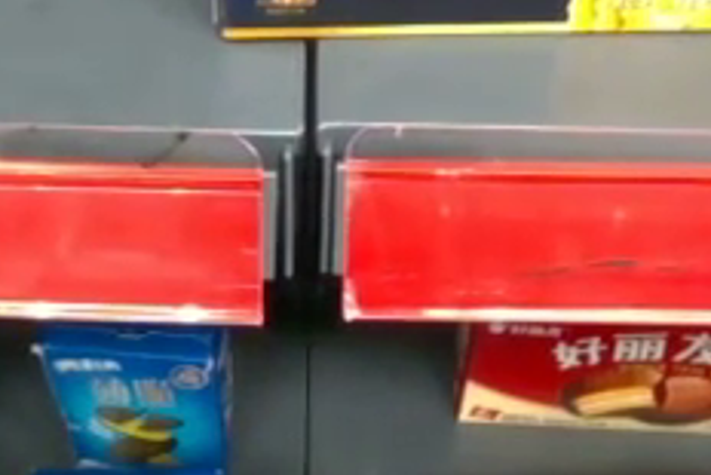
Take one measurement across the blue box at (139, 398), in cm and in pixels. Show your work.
Physical size ≈ 10.4 cm
Opposite edges: (56, 398), (228, 398)
Apparent size = 228 - 56 = 172 px
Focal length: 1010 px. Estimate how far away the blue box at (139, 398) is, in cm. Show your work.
Distance = focal length · physical size / apparent size = 1010 · 10.4 / 172 = 61.1 cm
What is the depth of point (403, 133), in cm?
24.9
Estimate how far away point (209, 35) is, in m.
0.267
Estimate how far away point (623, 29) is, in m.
0.269
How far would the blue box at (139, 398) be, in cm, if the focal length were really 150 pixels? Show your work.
Distance = focal length · physical size / apparent size = 150 · 10.4 / 172 = 9.1 cm
